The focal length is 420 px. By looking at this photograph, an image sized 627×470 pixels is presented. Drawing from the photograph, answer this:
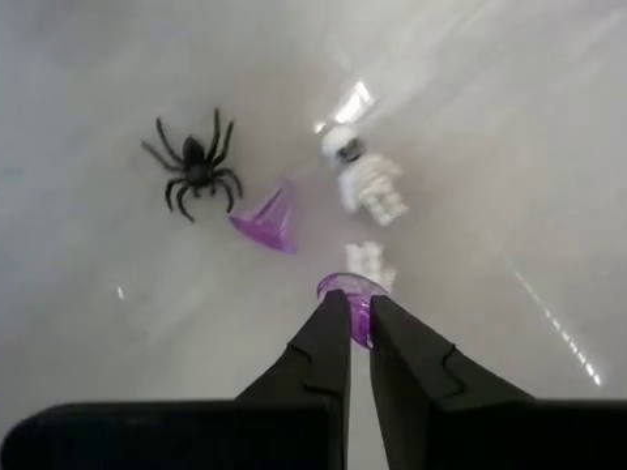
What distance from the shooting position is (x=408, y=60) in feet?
0.439

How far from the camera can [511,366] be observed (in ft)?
0.594

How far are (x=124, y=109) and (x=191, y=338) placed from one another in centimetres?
7.9

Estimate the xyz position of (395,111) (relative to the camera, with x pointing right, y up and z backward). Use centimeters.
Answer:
(2.7, 4.0, -13.8)

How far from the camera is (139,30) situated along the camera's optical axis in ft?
0.389

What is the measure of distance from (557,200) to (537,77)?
4.7cm

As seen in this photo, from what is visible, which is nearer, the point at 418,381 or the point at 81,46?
the point at 418,381

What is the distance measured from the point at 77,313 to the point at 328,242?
87 millimetres

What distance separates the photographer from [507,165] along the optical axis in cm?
15.1

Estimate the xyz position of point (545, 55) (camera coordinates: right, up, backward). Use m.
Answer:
(0.078, 0.061, -0.141)

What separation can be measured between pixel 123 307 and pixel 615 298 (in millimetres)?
199

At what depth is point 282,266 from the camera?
0.147m

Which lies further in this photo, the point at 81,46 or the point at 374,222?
the point at 374,222

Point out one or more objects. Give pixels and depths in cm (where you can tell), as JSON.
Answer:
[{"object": "purple hat", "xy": [268, 223], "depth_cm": 13.9}, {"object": "tiny purple trinket", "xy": [352, 290]}, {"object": "white skeleton", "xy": [366, 176], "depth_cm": 13.4}, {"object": "black spider", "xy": [196, 166], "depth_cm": 13.0}]

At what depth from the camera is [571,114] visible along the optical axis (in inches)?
5.88

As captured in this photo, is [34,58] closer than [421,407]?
No

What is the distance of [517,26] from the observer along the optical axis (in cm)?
13.7

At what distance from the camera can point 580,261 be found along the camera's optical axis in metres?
0.170
